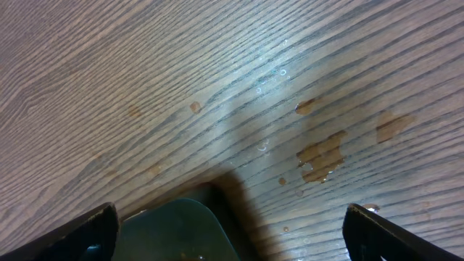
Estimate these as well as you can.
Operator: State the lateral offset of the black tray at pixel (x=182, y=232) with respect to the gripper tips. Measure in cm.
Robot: Left 3.7 cm.
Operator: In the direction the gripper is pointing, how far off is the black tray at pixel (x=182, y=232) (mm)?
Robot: 59 mm.
